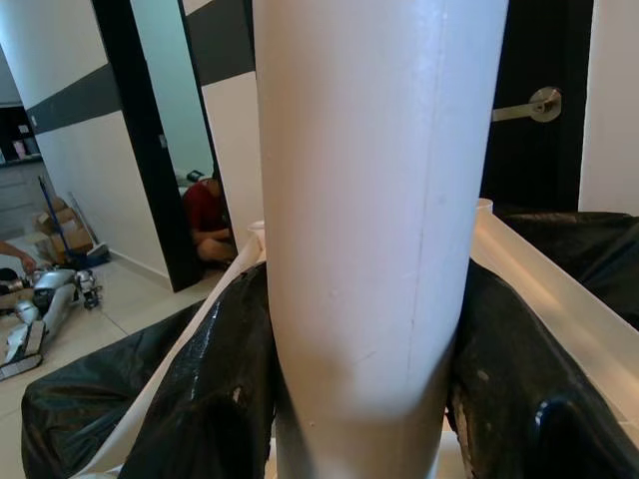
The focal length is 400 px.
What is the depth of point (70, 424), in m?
0.360
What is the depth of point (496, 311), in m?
0.065
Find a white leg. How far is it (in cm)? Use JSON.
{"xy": [375, 89], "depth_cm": 5.4}
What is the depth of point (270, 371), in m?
0.068
